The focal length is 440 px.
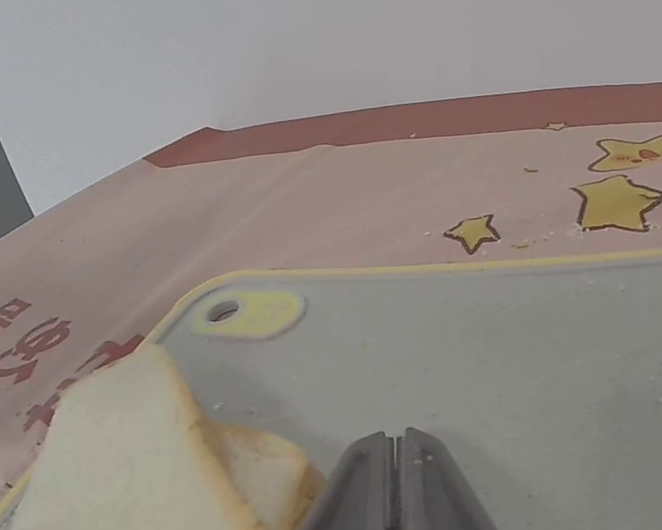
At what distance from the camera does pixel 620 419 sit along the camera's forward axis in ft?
0.272

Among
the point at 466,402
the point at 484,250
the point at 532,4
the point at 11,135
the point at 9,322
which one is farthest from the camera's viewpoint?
the point at 11,135

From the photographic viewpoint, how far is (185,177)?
0.363 m

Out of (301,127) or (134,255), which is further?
(301,127)

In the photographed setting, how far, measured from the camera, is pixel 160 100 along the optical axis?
0.562 m

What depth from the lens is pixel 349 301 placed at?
15.1 cm

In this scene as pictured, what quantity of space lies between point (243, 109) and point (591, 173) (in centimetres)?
41.6

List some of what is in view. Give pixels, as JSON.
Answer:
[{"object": "bread", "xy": [102, 526]}]

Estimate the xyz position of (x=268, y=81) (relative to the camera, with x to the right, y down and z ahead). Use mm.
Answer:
(-72, -198, 459)

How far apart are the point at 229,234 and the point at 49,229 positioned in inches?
9.23

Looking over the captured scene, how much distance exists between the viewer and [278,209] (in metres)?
0.243

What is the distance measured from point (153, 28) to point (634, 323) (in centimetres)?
59.0

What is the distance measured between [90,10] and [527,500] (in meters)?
0.717

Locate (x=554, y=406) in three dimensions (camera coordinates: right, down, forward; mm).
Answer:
(51, 34, 93)

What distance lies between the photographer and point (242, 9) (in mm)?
421

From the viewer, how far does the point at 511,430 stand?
92mm

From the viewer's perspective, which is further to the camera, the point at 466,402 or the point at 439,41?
the point at 439,41

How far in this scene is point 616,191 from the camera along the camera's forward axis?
0.159m
